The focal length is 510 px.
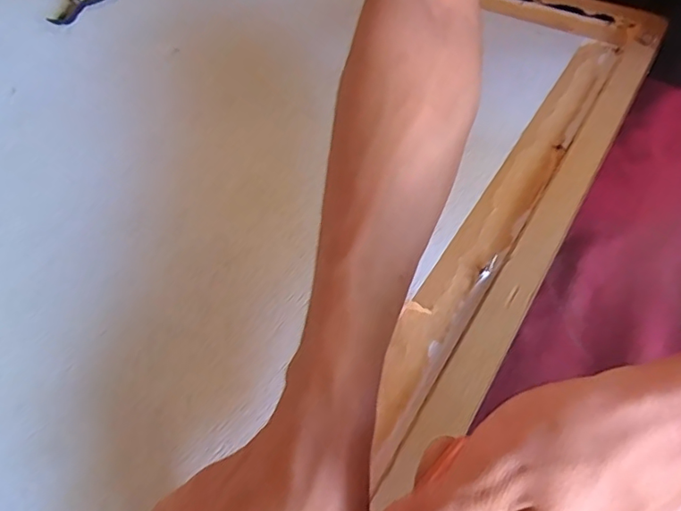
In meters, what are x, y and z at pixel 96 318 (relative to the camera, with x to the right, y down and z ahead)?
(-0.148, 0.037, 0.326)

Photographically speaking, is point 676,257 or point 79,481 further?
point 676,257

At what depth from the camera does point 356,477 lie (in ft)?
0.657

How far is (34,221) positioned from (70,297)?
76mm

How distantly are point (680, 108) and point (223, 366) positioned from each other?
419 mm

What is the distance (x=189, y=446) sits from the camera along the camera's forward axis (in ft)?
0.924

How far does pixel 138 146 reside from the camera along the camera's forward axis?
0.408 m

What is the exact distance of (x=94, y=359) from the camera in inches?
12.27

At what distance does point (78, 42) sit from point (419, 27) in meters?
0.404

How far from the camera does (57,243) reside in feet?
1.181

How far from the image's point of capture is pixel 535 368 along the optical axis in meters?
0.312

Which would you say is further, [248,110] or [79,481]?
[248,110]

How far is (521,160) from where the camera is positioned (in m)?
0.384

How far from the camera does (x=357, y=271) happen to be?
23.1 centimetres

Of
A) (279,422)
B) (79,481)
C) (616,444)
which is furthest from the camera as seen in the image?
(79,481)

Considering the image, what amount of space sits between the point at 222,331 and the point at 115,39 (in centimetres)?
36.5

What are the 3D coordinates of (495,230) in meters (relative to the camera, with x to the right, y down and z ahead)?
(0.107, -0.018, 0.349)

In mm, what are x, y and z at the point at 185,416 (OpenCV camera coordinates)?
(-82, 85, 290)

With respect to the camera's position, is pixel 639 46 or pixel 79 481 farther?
pixel 639 46

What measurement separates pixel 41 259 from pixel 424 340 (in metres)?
0.258

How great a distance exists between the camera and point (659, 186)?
0.378 m

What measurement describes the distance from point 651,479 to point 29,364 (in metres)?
0.312

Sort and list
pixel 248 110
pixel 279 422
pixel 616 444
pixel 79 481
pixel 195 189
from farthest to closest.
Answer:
pixel 248 110 → pixel 195 189 → pixel 79 481 → pixel 279 422 → pixel 616 444
